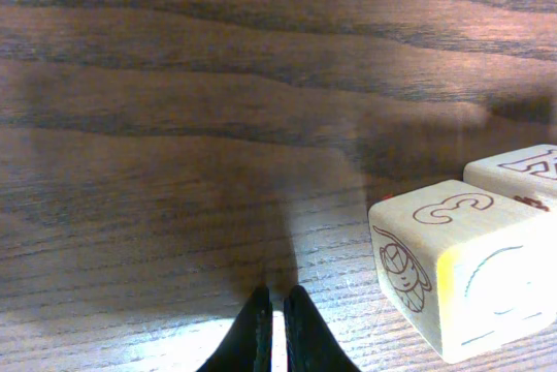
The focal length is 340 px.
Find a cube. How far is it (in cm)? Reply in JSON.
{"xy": [465, 280], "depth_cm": 7.0}
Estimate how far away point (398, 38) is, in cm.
8.4
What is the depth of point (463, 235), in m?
0.070
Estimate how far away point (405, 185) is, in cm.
9.6
